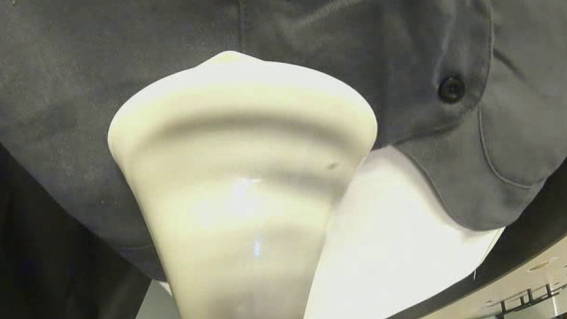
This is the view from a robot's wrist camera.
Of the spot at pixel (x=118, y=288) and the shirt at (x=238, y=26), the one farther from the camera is the spot at pixel (x=118, y=288).
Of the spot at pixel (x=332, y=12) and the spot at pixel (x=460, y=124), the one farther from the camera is the spot at pixel (x=460, y=124).
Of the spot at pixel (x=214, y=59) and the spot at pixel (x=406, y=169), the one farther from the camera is the spot at pixel (x=406, y=169).
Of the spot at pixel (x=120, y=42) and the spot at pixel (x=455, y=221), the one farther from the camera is the spot at pixel (x=455, y=221).
